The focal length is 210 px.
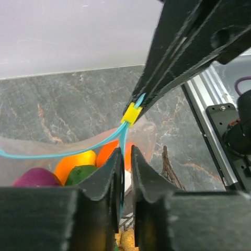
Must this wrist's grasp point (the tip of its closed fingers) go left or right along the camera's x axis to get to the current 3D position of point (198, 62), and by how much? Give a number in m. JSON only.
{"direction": "right", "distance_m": 0.039}

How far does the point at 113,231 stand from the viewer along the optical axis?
0.310 ft

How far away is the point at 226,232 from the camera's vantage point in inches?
1.16

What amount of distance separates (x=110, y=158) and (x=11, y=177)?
32.7 cm

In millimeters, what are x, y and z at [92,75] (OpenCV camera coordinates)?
(-81, -121, 502)

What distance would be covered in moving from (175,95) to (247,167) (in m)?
0.217

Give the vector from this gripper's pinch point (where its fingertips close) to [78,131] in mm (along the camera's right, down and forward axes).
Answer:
(-97, -8, 274)

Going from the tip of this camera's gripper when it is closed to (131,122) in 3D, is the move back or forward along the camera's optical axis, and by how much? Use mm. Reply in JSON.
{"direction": "back", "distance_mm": 19}

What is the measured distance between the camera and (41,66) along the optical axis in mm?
528

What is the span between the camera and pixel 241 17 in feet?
0.289

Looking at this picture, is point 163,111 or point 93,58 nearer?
point 163,111

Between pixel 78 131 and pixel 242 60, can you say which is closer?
pixel 78 131

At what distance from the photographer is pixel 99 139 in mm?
412

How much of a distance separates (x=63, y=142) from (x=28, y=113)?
10.6 centimetres

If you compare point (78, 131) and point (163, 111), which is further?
point (163, 111)

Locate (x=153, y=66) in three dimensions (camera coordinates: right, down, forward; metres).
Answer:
(0.016, -0.034, 0.120)

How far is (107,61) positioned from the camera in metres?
0.538

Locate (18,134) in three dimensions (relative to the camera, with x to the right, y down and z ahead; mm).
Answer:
(-215, 18, 412)

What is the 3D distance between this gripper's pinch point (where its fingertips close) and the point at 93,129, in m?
0.286

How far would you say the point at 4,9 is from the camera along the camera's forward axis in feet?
1.312

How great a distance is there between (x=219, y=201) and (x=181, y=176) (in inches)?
14.77

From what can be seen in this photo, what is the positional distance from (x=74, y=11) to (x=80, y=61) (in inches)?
5.10

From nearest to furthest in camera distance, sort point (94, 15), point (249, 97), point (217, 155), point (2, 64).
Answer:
1. point (249, 97)
2. point (217, 155)
3. point (94, 15)
4. point (2, 64)

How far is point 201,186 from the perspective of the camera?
1.241ft

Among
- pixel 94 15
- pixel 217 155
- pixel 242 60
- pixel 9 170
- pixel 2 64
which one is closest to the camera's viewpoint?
pixel 9 170

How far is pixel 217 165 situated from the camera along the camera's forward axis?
403 mm

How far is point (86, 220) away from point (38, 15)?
1.583 feet
